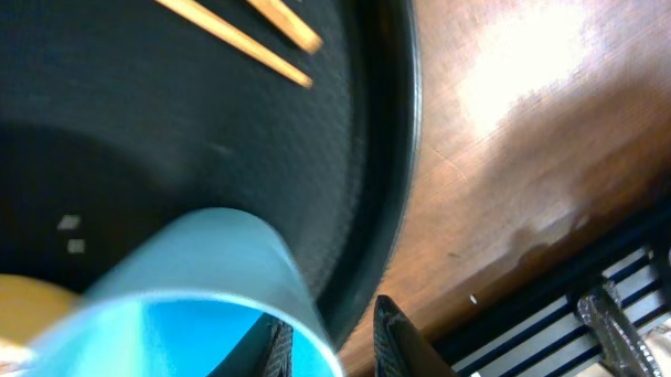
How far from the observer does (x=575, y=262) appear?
19.7 cm

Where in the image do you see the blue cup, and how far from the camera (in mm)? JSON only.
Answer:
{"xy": [192, 278], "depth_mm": 81}

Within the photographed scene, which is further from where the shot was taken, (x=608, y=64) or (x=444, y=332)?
(x=444, y=332)

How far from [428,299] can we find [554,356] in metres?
0.080

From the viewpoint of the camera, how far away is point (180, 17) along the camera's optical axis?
0.134 meters

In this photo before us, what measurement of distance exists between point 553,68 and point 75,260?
234 mm

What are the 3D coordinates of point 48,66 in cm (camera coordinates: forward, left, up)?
(13.3, 10.7, 4.6)

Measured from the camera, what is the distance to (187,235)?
0.386 ft

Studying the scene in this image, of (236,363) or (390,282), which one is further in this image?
(390,282)

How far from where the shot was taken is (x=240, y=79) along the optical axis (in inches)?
5.69

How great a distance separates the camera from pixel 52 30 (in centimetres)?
12.9

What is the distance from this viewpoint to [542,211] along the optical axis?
19.0cm

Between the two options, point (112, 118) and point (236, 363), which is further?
point (112, 118)

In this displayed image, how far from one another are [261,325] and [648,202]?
229 millimetres

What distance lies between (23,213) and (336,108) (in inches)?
5.40

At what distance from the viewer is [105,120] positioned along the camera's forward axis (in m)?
0.141

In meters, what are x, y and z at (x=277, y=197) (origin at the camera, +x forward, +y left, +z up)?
(0.163, 0.026, -0.004)

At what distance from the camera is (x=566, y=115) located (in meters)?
0.174
